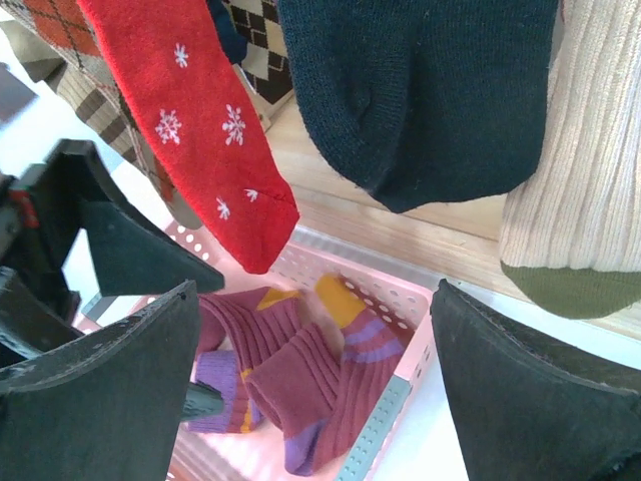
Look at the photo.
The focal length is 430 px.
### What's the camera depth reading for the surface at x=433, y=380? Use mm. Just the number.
337

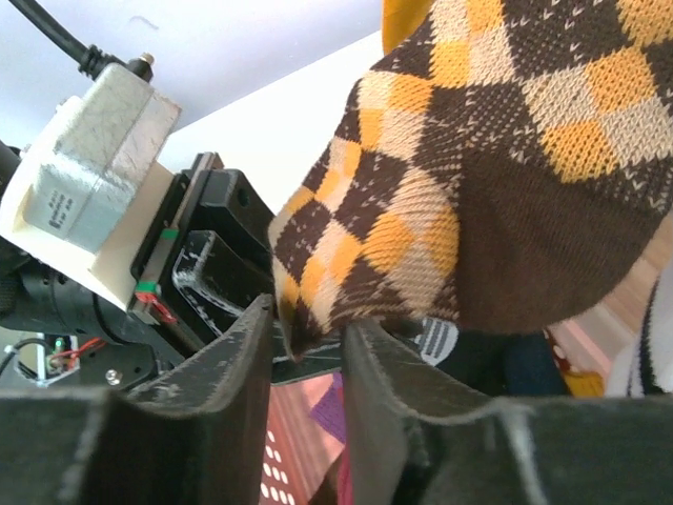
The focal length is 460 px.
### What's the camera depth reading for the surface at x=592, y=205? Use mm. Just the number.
107

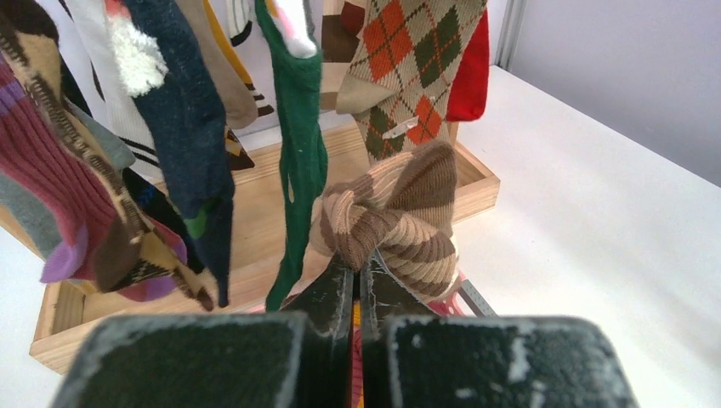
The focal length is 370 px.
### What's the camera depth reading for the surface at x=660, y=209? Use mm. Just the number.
526

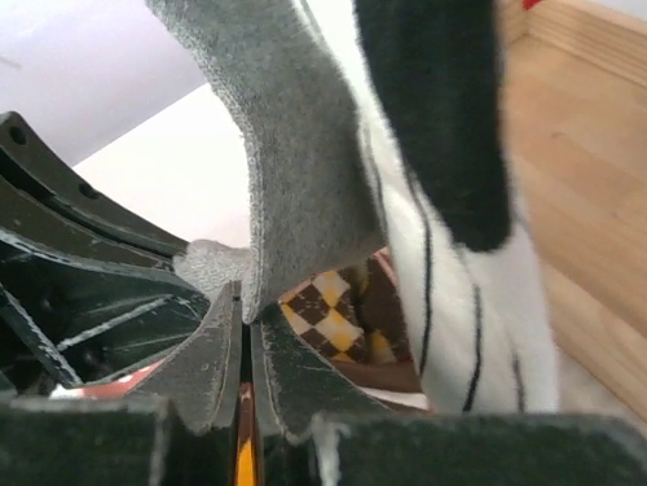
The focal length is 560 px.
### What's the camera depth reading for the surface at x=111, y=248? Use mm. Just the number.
186

